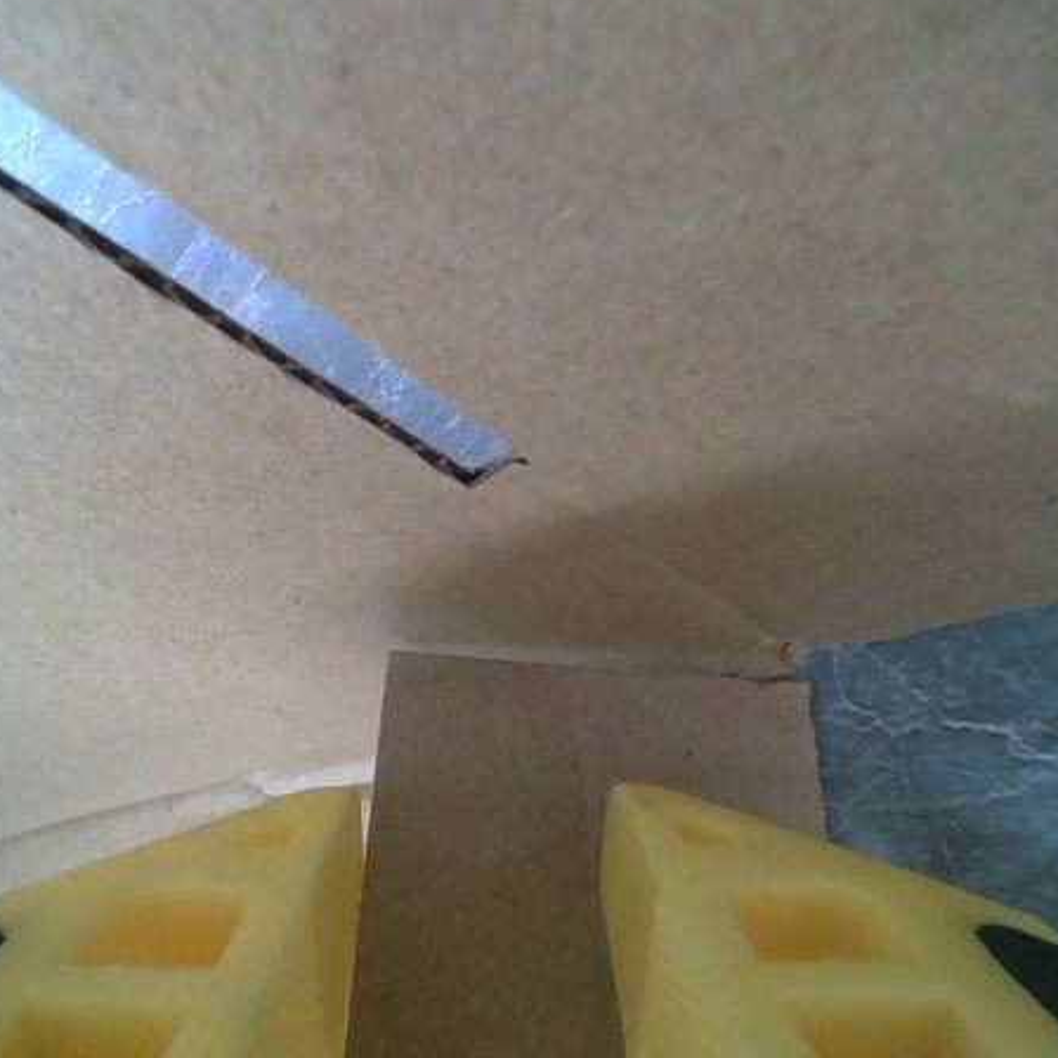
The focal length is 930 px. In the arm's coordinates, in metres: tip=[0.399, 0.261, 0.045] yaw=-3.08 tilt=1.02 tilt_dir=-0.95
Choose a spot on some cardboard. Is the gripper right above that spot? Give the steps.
Cardboard: at (482, 934)
Going straight down, the gripper lands at: (487, 830)
Gap right in the image ≈ 0.002 m
Gap up in the image ≈ -0.009 m
Image right, in the arm's axes = (cos(yaw), sin(yaw)) = (cos(-3.08), sin(-3.08)) = (-0.998, -0.062)
Image up, in the arm's axes = (-sin(yaw), cos(yaw)) = (0.062, -0.998)
Move = gap right * image right + gap up * image up = 0.002 * (-0.998, -0.062) + (-0.009) * (0.062, -0.998) = (-0.003, 0.009) m
Target = tip + move = (0.399, 0.261) + (-0.003, 0.009) = (0.396, 0.270) m
Length of the move = sqrt((-0.003)^2 + 0.009^2) = 0.009 m
Lined up (within 0.02 m)? 0.009 < 0.02, so yes
